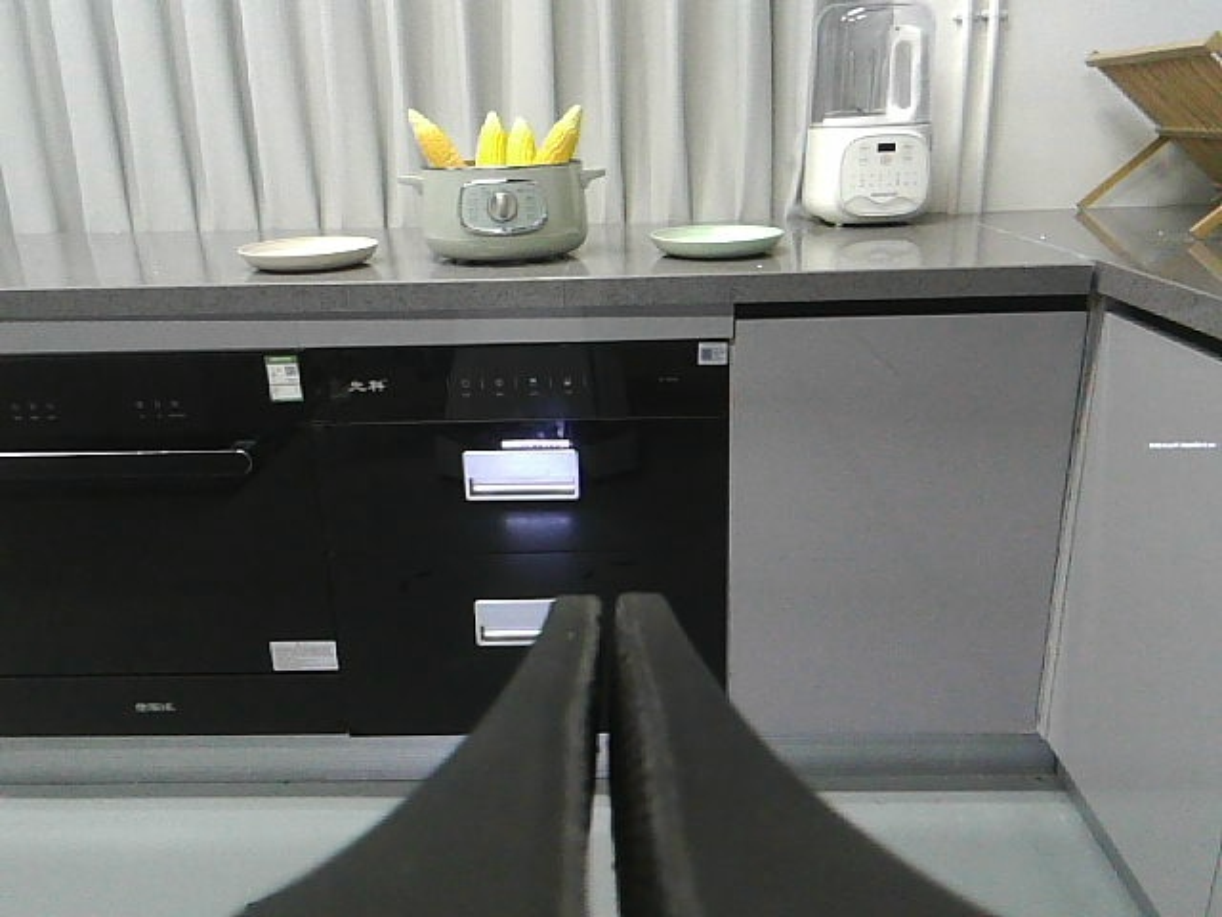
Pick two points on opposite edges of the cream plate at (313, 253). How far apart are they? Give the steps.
Actual size: about 18.3 cm
Opposite edges: (239, 253), (373, 253)
Apparent size = 373 - 239 = 134 px
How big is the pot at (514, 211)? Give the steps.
Actual size: about 23.1 cm
Opposite edges: (422, 217), (585, 208)
Apparent size = sqrt((585 - 422)^2 + (217 - 208)^2) = 163 px
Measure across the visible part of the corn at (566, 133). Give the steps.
Actual size: about 8.8 cm
Opposite edges: (549, 163), (581, 109)
Apparent size = sqrt((581 - 549)^2 + (163 - 109)^2) = 63 px
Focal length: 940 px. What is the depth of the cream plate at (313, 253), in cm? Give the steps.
Distance = focal length * actual size / apparent size = 940 * 18.3 / 134 = 128.4 cm
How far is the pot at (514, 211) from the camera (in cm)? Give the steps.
Distance = focal length * actual size / apparent size = 940 * 23.1 / 163 = 133.2 cm
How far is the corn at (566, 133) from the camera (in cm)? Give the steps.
Distance = focal length * actual size / apparent size = 940 * 8.8 / 63 = 131.3 cm
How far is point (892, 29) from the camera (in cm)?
155.9
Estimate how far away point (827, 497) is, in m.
1.329
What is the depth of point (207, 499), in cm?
134.7
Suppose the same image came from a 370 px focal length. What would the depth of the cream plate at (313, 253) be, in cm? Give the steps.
Distance = focal length * actual size / apparent size = 370 * 18.3 / 134 = 50.5 cm
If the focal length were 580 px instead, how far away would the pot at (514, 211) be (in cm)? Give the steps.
Distance = focal length * actual size / apparent size = 580 * 23.1 / 163 = 82.2 cm
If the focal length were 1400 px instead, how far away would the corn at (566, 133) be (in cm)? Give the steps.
Distance = focal length * actual size / apparent size = 1400 * 8.8 / 63 = 195.6 cm
